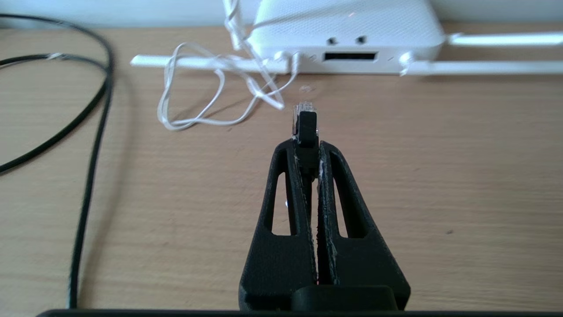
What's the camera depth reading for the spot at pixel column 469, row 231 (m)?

About 0.186 m from the camera.

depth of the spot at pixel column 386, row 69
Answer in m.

Maybe 0.300 m.

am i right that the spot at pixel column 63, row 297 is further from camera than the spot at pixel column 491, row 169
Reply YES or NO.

NO

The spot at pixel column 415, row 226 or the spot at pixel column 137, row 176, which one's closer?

the spot at pixel column 415, row 226

